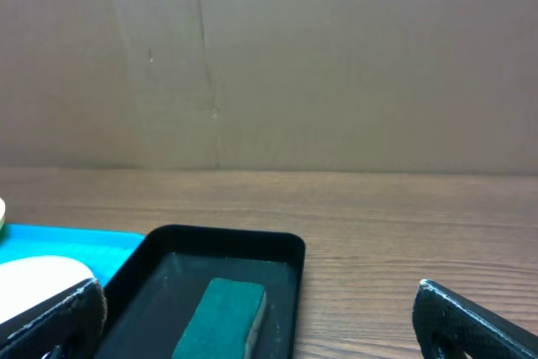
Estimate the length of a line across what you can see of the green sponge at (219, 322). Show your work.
Physical size ≈ 5.6 cm
Edge pixels: (195, 315), (256, 333)
Apparent size = √((256 - 195)² + (333 - 315)²) = 64 px
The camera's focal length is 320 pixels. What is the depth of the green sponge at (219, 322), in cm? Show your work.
Depth = focal length × physical size / apparent size = 320 × 5.6 / 64 = 28.0 cm
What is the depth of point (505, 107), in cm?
51.8
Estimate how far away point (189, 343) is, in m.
0.258
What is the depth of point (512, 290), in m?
0.329
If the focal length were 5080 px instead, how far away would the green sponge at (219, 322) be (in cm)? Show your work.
Depth = focal length × physical size / apparent size = 5080 × 5.6 / 64 = 444.5 cm
